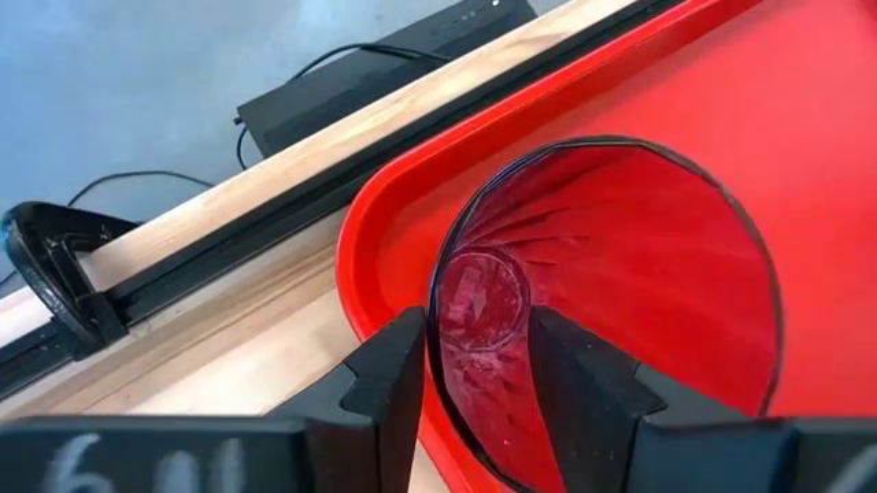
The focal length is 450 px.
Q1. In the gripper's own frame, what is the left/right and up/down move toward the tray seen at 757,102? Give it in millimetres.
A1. Move 208 mm right and 48 mm up.

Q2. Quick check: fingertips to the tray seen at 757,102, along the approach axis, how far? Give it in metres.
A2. Roughly 0.226 m.

